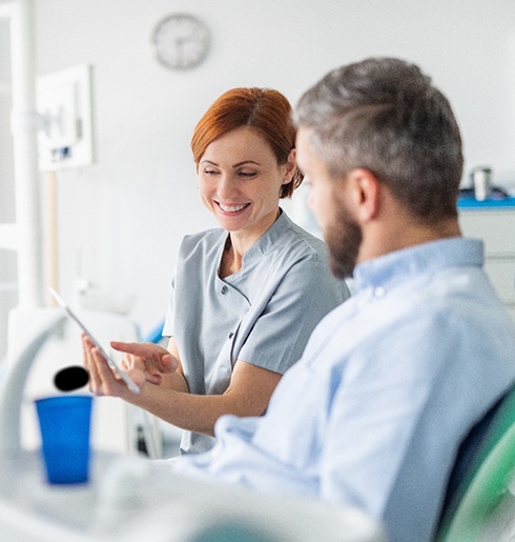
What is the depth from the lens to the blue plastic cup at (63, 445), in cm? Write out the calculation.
Edges: (63, 395), (63, 484)
Actual size across the line of sight ≈ 8.2 cm
Apparent size = 484 − 395 = 89 px
Focal length ≈ 890 px
Depth = focal length × actual size / apparent size = 890 × 8.2 / 89 = 82.0 cm
